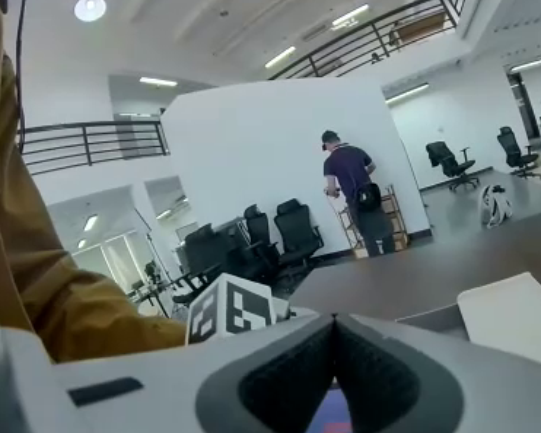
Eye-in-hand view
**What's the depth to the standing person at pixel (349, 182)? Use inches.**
around 84.5 inches

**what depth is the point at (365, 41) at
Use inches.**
around 134.1 inches

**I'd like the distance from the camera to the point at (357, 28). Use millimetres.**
around 3207 millimetres

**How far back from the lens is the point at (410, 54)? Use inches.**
around 108.1 inches

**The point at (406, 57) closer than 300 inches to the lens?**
yes

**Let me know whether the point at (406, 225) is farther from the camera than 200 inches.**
no

